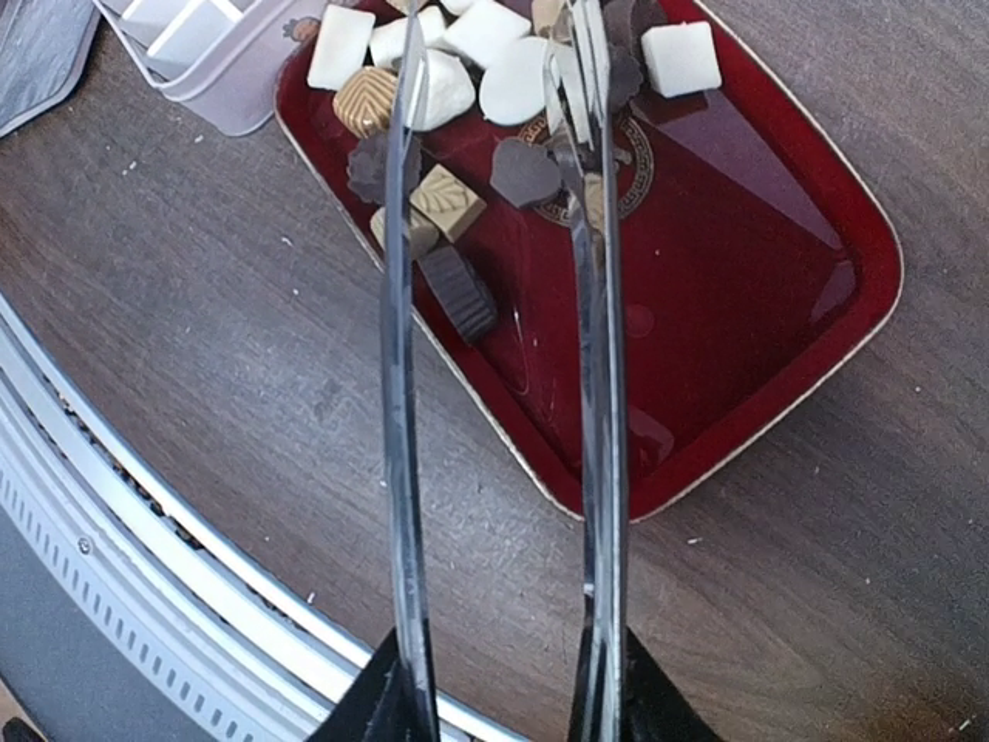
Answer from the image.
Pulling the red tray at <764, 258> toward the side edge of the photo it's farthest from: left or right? left
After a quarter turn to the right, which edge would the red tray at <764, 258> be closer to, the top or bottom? bottom
